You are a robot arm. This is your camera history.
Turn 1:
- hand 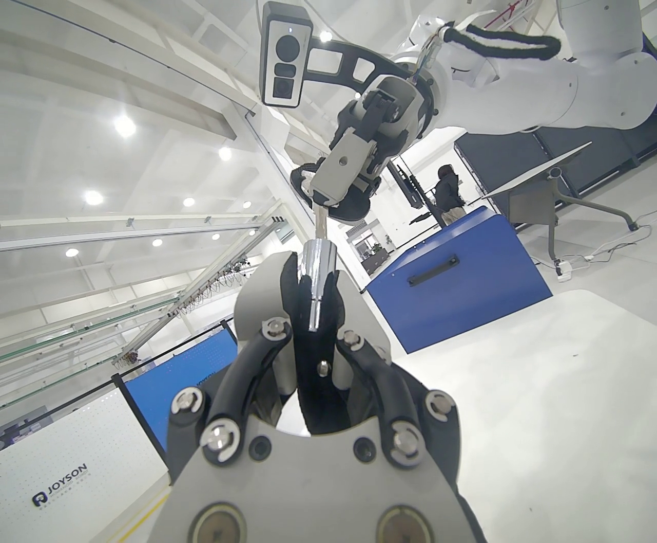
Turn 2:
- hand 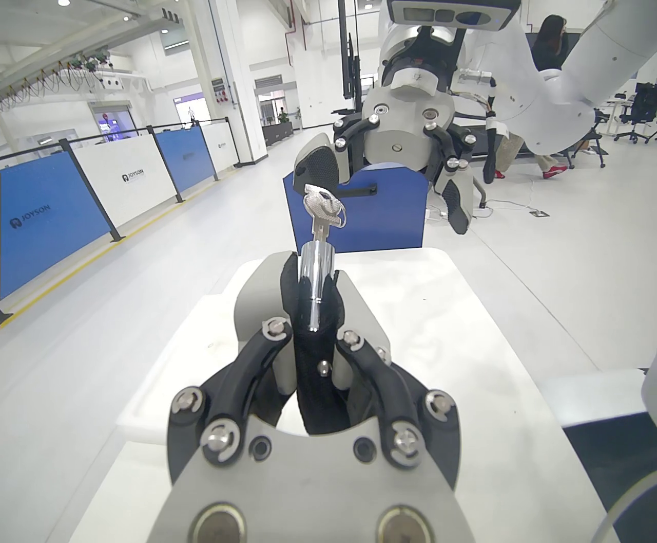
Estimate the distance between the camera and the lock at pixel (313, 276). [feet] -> 0.4
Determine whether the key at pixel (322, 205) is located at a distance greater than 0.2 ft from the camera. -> yes
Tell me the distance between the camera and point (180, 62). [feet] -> 17.0
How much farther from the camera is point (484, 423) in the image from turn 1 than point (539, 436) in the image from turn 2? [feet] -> 0.2
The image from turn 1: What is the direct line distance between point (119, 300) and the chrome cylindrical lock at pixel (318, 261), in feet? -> 23.1
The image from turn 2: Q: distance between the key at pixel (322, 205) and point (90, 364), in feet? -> 5.9
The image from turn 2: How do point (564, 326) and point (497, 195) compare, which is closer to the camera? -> point (564, 326)
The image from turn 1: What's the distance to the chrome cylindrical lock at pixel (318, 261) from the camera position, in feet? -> 0.4
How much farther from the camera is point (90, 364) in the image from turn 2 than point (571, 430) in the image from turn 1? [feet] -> 3.5
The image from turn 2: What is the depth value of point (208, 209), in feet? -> 11.6
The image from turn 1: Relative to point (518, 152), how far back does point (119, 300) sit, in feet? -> 8.3
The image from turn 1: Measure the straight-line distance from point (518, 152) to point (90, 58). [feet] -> 16.6
